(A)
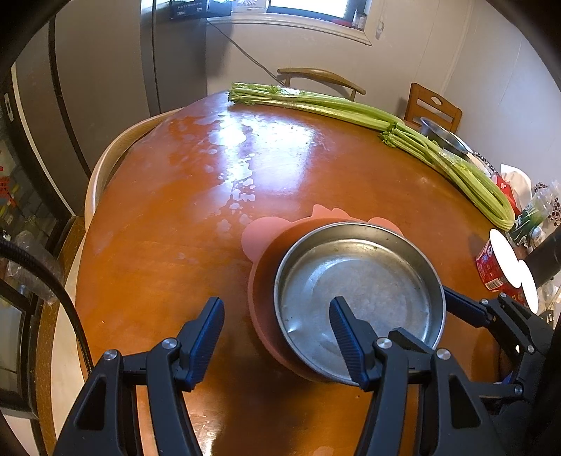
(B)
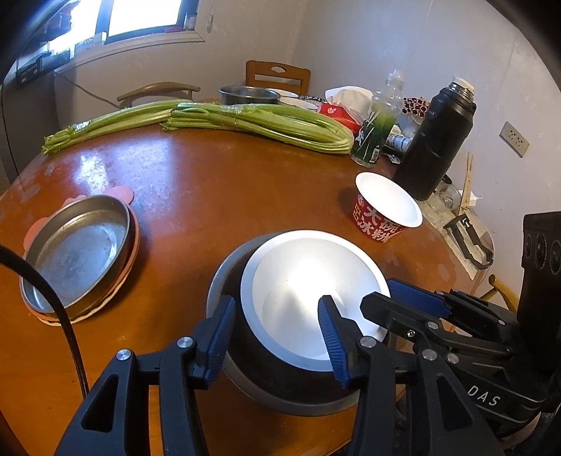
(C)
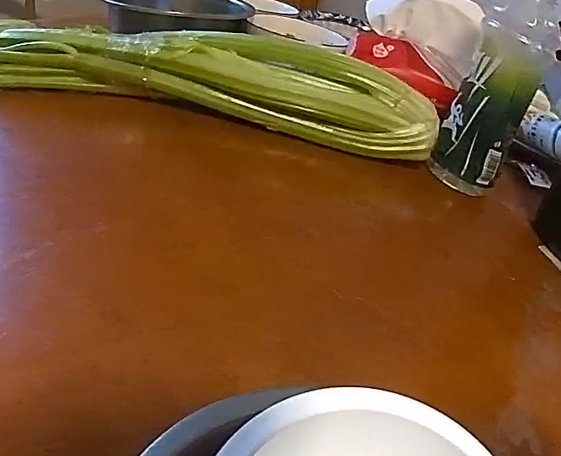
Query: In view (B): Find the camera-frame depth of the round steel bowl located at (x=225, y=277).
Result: I'd estimate 14.6 cm.
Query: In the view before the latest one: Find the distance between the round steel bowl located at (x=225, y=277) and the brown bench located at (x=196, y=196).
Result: I get 15.3 cm.
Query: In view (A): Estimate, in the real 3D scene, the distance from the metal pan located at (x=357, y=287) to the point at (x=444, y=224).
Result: That's roughly 25.5 cm.
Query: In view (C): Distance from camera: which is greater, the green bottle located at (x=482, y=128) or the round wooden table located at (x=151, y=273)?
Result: Farther: the green bottle
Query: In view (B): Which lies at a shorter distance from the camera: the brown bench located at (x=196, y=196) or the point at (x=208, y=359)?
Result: Looks like the point at (x=208, y=359).
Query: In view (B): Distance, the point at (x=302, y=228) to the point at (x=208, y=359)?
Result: It comes to 20.6 cm.
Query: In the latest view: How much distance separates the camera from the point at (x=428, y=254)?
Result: Its depth is about 35.5 cm.
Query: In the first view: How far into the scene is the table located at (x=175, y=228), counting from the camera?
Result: Its depth is about 20.7 cm.
